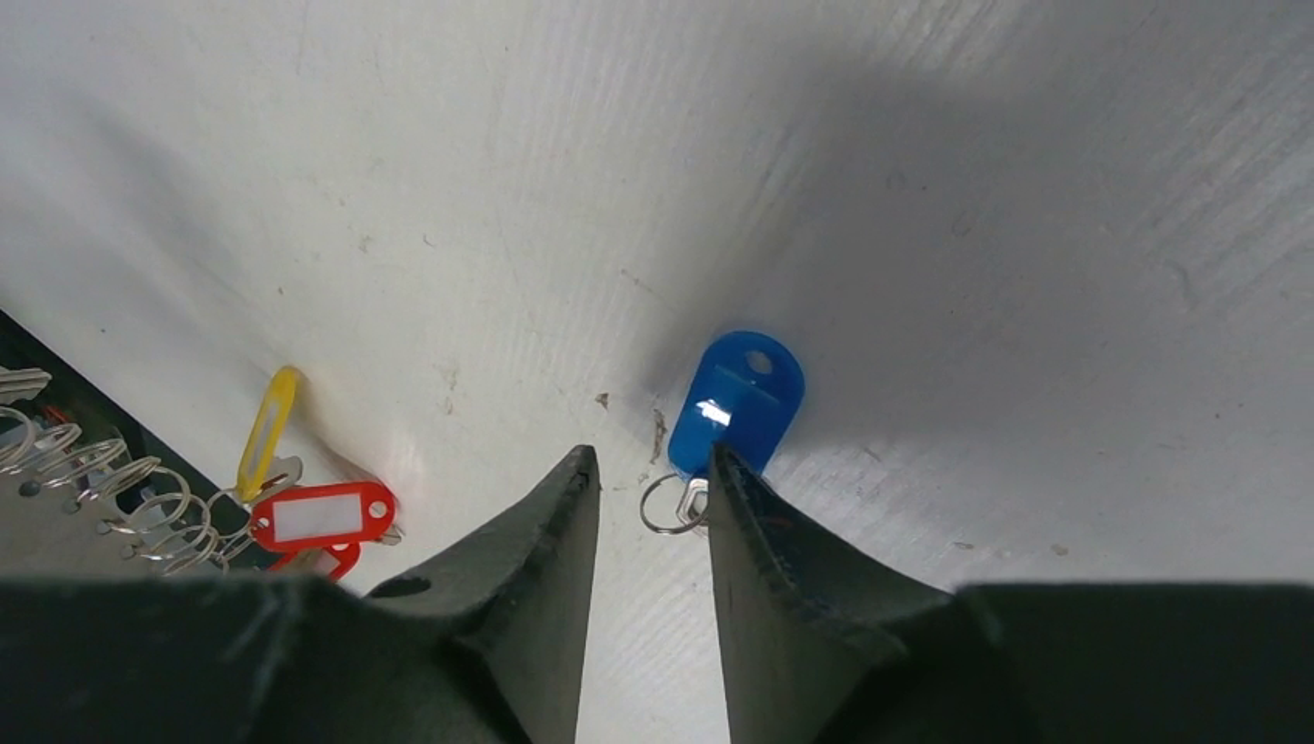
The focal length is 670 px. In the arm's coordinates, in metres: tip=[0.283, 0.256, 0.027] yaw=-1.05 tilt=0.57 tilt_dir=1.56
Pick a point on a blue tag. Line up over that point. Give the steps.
Blue tag: at (746, 391)
Where the gripper would land: (661, 446)
Offset right in the picture ≈ 0.019 m
Offset up in the picture ≈ 0.021 m
Picture right, in the arm's axes = (cos(yaw), sin(yaw)) = (cos(-1.05), sin(-1.05)) = (0.498, -0.867)
Picture up, in the arm's axes = (-sin(yaw), cos(yaw)) = (0.867, 0.498)
Move = offset right · picture right + offset up · picture up = 0.019 · (0.498, -0.867) + 0.021 · (0.867, 0.498) = (0.028, -0.006) m
New position = tip + move = (0.283, 0.256) + (0.028, -0.006) = (0.311, 0.250) m
Length of the move = √(0.028² + (-0.006)²) = 0.029 m
Lined up already (within 0.02 m)? 0.029 ≥ 0.02, so no
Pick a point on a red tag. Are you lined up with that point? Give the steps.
Red tag: at (344, 512)
Where the gripper would land: (661, 446)
Offset right in the picture ≈ -0.129 m
Offset up in the picture ≈ -0.080 m
Picture right, in the arm's axes = (cos(yaw), sin(yaw)) = (cos(-1.05), sin(-1.05)) = (0.498, -0.867)
Picture up, in the arm's axes = (-sin(yaw), cos(yaw)) = (0.867, 0.498)
Move = offset right · picture right + offset up · picture up = -0.129 · (0.498, -0.867) + (-0.080) · (0.867, 0.498) = (-0.134, 0.072) m
New position = tip + move = (0.283, 0.256) + (-0.134, 0.072) = (0.149, 0.328) m
Length of the move = √((-0.134)² + 0.072²) = 0.152 m
Lined up (within 0.02 m)? 0.152 ≥ 0.02, so no
